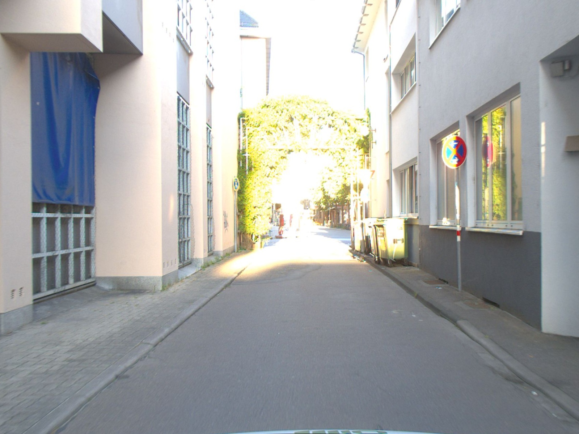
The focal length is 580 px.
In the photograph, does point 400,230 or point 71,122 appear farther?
point 400,230

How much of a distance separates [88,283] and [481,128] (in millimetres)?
7946

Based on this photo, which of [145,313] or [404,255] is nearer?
[145,313]

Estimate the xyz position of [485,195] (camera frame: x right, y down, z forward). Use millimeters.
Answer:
(3655, -386, 10801)

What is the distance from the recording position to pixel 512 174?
8.90 m

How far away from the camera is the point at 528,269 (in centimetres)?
804

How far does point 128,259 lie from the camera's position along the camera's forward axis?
38.9 ft

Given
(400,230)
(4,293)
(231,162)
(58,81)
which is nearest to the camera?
(4,293)

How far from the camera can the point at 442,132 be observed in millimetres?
12990

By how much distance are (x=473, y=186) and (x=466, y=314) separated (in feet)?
9.66

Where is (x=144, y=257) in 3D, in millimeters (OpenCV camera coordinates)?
(-2906, 776, 11830)

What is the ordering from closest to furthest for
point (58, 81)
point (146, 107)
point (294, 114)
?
point (58, 81) → point (146, 107) → point (294, 114)

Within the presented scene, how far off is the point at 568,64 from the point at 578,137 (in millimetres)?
892

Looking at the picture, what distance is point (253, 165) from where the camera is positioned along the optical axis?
27.4 metres

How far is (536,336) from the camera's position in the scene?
23.6ft

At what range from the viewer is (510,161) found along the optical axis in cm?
900

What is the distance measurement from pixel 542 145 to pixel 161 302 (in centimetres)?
659

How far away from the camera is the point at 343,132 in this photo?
90.3 feet

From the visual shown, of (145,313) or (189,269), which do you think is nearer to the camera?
(145,313)

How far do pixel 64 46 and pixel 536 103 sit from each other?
250 inches

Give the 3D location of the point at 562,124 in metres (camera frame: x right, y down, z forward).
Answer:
(3.46, -1.12, 7.29)

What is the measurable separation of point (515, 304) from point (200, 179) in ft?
34.7

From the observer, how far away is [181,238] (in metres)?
15.2
